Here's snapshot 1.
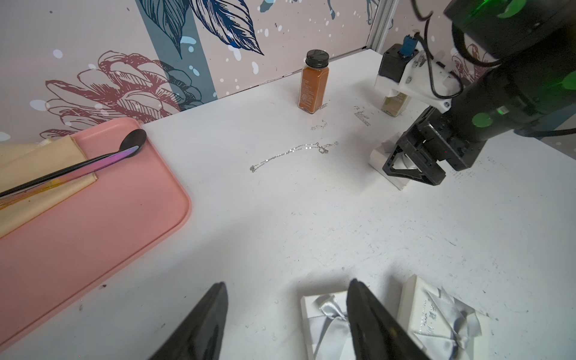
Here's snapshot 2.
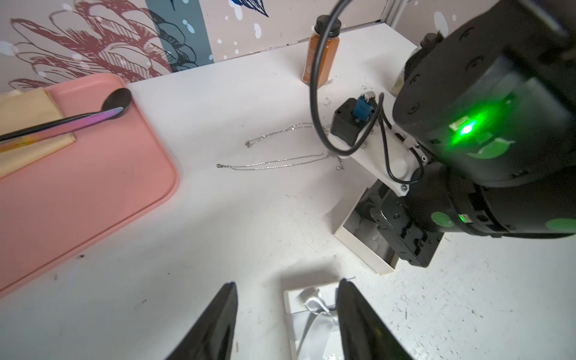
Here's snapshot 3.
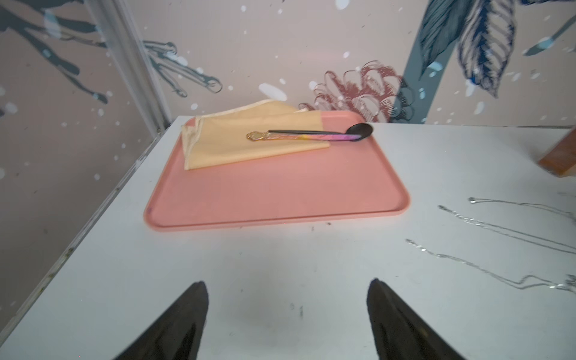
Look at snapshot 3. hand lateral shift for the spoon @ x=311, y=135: right: 50 mm
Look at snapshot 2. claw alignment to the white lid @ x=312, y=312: right: 23 mm and down: 99 mm
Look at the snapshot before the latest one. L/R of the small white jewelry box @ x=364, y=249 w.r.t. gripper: right
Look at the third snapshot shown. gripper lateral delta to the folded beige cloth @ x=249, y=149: left: 68 mm
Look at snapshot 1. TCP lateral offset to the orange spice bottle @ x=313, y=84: right: 51 mm
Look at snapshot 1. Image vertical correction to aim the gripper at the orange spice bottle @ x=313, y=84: up
